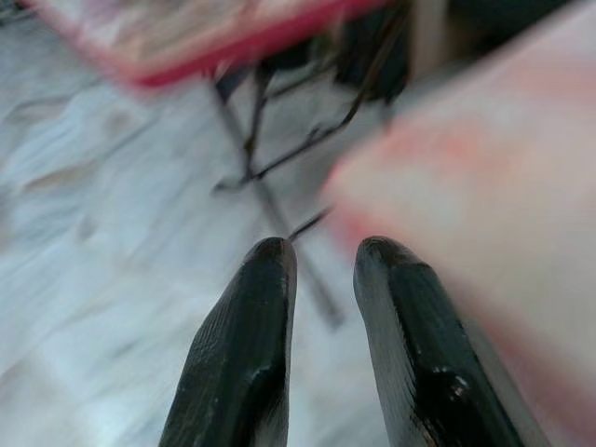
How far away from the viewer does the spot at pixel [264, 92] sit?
about 843mm
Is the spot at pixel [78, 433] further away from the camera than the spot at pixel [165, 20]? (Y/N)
Y
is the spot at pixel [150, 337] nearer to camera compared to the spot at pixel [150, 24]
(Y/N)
N
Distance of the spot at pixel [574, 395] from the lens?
about 92mm
